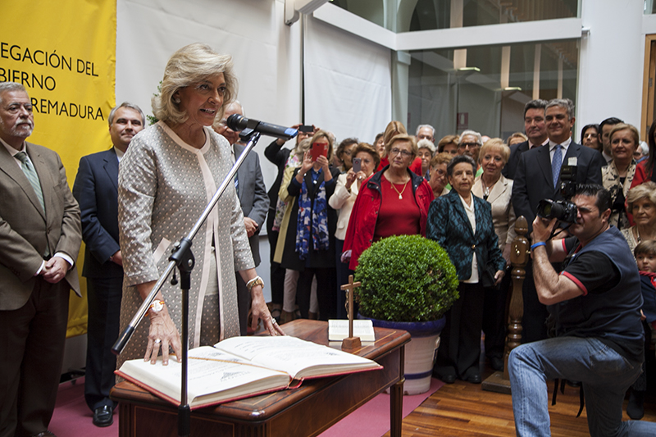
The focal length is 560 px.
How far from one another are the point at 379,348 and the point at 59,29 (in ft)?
9.16

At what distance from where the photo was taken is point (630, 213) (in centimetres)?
351

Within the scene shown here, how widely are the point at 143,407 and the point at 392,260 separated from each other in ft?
7.06

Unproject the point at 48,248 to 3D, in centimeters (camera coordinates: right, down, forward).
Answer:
(-132, 14, 266)

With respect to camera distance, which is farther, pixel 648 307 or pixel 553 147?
pixel 553 147

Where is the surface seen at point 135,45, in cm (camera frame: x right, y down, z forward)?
(-142, -128, 413)

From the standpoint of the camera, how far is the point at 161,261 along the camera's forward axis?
1.63 m

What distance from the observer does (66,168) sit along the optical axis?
135 inches

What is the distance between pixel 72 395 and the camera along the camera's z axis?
3312 mm

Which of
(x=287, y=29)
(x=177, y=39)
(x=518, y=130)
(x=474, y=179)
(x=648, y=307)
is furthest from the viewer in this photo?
(x=518, y=130)

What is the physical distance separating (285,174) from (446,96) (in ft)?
11.5

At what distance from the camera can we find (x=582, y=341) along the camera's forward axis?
7.72ft

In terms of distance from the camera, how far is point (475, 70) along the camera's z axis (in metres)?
7.21

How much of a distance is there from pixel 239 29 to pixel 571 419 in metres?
4.12

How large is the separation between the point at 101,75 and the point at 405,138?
2061 mm

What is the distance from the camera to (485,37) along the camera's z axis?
7008mm

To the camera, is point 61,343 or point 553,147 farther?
point 553,147

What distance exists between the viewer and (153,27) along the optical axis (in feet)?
14.0

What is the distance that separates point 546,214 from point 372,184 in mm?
1635

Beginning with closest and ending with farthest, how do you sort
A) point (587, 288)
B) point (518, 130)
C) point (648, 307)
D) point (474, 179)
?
point (587, 288) → point (648, 307) → point (474, 179) → point (518, 130)

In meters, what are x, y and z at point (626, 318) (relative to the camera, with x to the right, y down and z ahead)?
(1.26, 0.42, 2.36)

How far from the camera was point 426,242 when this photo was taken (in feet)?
11.2
